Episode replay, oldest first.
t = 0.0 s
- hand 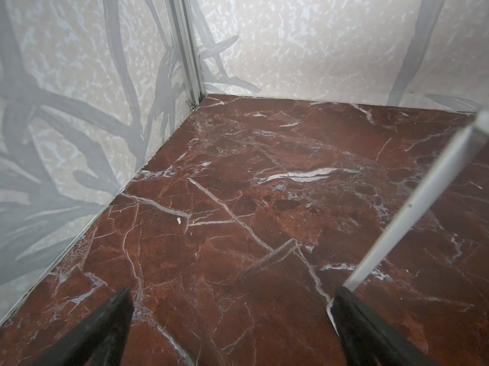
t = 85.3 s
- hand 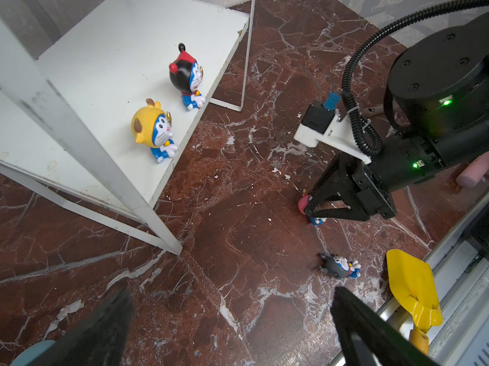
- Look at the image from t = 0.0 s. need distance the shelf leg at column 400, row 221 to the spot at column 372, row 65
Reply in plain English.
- Straight-line distance, the shelf leg at column 400, row 221 to the spot at column 372, row 65: 14.8 inches.
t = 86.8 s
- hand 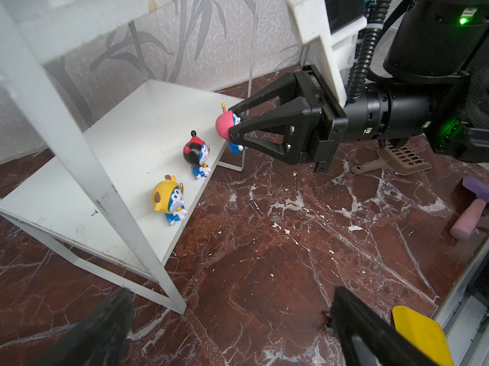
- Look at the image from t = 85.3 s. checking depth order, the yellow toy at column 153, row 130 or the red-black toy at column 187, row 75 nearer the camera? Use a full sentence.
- The yellow toy at column 153, row 130 and the red-black toy at column 187, row 75 differ in depth, and the closer of them is the yellow toy.
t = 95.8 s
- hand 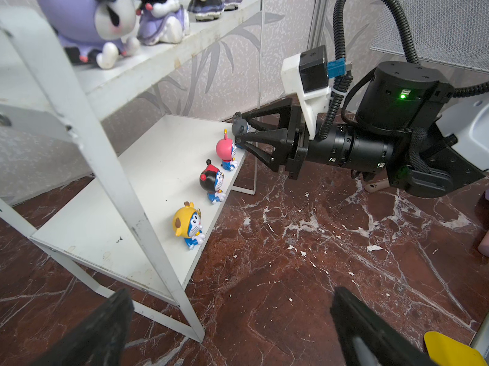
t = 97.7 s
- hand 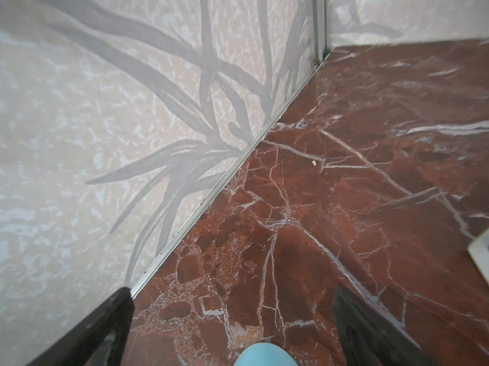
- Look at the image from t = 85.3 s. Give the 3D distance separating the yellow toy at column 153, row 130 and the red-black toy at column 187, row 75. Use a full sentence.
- The distance separating the yellow toy at column 153, row 130 and the red-black toy at column 187, row 75 is roughly 2.4 inches.
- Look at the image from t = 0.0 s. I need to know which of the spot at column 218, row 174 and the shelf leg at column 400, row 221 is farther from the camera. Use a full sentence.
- Of the spot at column 218, row 174 and the shelf leg at column 400, row 221, the one with the larger depth is the spot at column 218, row 174.
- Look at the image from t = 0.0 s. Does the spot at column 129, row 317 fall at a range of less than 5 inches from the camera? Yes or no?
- yes
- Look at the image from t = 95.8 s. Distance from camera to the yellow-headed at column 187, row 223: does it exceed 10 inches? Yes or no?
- no
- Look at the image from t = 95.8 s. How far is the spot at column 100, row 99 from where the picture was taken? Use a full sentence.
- Along the camera's viewing axis, the spot at column 100, row 99 is 3.1 inches out.
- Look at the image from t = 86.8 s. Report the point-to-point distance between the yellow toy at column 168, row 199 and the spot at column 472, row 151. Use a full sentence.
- The yellow toy at column 168, row 199 and the spot at column 472, row 151 sit about 11.2 inches from each other.
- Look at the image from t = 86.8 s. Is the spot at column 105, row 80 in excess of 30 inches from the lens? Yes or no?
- no
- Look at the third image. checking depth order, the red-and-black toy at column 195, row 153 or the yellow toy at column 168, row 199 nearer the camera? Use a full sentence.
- Between the red-and-black toy at column 195, row 153 and the yellow toy at column 168, row 199, the one closer to the camera is the yellow toy.
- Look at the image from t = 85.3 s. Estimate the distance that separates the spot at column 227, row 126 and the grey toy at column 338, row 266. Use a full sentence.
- Measured in 3D, the distance from the spot at column 227, row 126 to the grey toy at column 338, row 266 is 11.5 inches.
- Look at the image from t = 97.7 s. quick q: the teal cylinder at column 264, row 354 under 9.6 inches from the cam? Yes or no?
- yes
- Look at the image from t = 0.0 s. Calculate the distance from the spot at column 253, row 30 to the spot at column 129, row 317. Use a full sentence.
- The spot at column 253, row 30 and the spot at column 129, row 317 are 16.8 inches apart.
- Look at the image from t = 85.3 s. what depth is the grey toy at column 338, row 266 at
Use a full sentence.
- The grey toy at column 338, row 266 lies at roughly 11.5 inches from the camera.
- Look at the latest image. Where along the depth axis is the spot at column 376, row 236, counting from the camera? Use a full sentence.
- The depth of the spot at column 376, row 236 is 8.3 inches.
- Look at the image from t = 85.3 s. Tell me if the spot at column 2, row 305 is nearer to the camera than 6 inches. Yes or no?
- no
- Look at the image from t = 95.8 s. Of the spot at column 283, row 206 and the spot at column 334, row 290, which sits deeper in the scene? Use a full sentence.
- Of the spot at column 283, row 206 and the spot at column 334, row 290, the one sitting further away is the spot at column 283, row 206.
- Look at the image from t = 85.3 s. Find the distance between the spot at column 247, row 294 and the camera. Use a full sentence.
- The spot at column 247, row 294 appears at a camera distance of 11.4 inches.
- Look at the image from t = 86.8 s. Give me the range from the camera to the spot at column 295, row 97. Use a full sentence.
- From the lens, the spot at column 295, row 97 is about 9.0 inches away.
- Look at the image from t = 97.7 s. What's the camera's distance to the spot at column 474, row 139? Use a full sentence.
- Measured from the camera, the spot at column 474, row 139 is 9.4 inches away.
